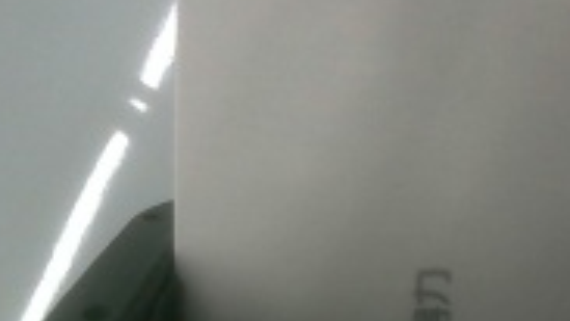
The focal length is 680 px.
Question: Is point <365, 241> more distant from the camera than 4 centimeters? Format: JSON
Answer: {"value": true}

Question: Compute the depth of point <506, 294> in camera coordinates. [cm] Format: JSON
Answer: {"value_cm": 7.8}

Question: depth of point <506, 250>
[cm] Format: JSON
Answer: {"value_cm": 7.8}

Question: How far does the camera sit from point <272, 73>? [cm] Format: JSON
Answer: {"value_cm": 8.2}

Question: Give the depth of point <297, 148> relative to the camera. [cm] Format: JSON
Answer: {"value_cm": 8.2}

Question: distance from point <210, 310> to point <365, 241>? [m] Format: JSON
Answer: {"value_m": 0.021}

